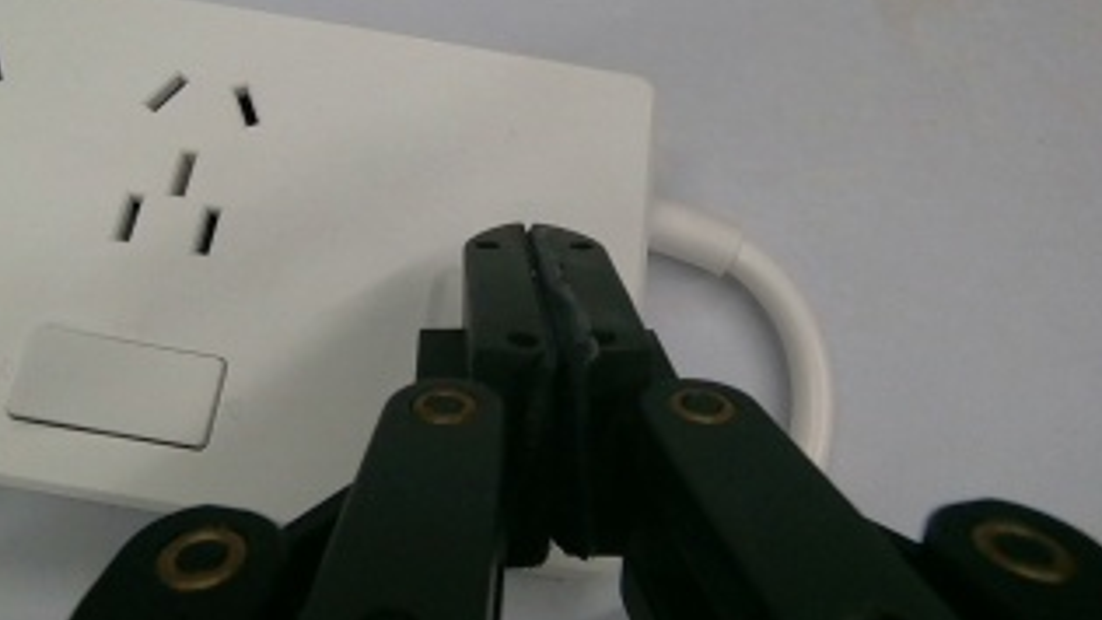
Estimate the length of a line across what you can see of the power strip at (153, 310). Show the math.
Actual span: about 8.4 cm
Endpoints: (122, 500), (204, 5)
Span in pixels = sqrt((204 - 122)^2 + (500 - 5)^2) = 502 px
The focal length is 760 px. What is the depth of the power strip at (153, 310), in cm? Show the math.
Depth = focal length * actual span / span in pixels = 760 * 8.4 / 502 = 12.7 cm
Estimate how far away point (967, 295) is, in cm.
15.4
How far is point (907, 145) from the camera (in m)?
0.165
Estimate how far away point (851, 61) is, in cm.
17.1
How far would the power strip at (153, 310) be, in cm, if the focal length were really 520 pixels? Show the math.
Depth = focal length * actual span / span in pixels = 520 * 8.4 / 502 = 8.7 cm
